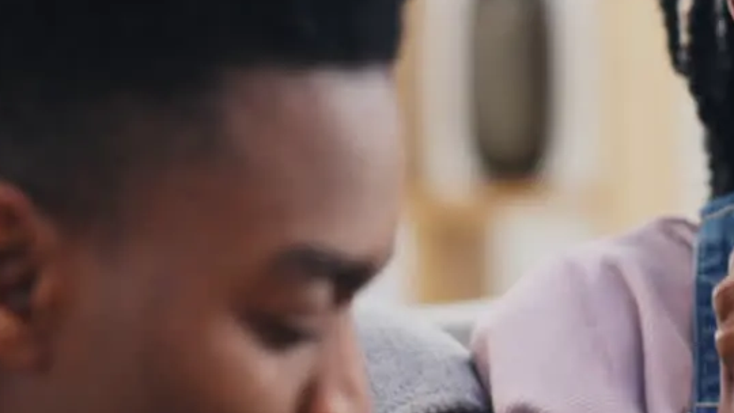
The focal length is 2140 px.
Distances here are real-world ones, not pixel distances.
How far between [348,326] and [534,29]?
3048 millimetres

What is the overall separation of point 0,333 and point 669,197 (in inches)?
119

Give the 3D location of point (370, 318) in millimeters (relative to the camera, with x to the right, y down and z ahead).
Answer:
(3, 90, 1713)

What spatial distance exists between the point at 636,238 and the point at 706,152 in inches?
7.7

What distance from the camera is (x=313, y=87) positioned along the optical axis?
3.51 ft

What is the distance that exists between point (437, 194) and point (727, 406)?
109 inches

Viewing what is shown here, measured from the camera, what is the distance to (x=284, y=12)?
106cm

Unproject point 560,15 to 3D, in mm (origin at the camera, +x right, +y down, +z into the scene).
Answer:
(416, -410, 4575)

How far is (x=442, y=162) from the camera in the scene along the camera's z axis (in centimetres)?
474

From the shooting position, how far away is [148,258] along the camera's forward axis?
1.03m

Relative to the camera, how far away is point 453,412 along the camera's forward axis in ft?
5.44

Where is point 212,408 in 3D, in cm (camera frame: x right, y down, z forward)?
(-7, 10, 104)

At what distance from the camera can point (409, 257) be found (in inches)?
181

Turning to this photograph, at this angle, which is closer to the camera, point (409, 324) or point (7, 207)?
point (7, 207)

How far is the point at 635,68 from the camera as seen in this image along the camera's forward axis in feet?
12.7

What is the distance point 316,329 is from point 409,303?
3559 millimetres

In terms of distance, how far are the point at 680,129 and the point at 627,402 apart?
2.51 metres

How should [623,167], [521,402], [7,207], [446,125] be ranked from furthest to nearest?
[446,125], [623,167], [521,402], [7,207]

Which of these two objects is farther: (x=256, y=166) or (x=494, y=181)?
(x=494, y=181)

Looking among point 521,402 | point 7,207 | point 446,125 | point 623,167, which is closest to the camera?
point 7,207

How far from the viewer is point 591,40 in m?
4.51

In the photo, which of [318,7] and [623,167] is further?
[623,167]

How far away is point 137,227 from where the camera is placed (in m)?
1.04
